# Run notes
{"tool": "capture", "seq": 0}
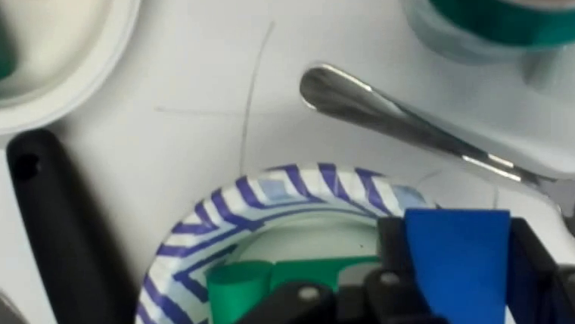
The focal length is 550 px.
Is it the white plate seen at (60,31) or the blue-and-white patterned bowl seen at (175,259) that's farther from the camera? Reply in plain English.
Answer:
Checking the white plate seen at (60,31) against the blue-and-white patterned bowl seen at (175,259), the farther from the camera turns out to be the white plate.
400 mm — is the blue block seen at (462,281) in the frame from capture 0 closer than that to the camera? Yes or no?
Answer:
Yes.
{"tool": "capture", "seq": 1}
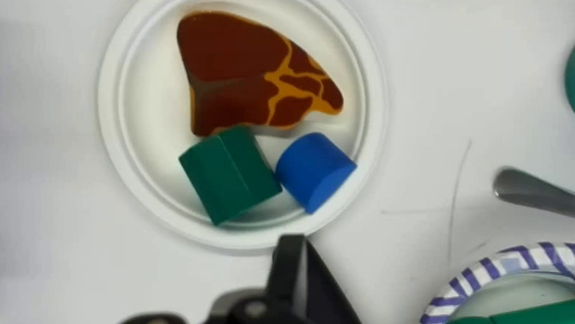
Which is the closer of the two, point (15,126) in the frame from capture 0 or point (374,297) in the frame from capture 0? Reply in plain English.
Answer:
Between point (15,126) in the frame from capture 0 and point (374,297) in the frame from capture 0, the one that comes first in depth is point (374,297) in the frame from capture 0.
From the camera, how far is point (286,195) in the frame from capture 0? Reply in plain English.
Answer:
The estimated depth of point (286,195) in the frame from capture 0 from the camera is 203 mm.
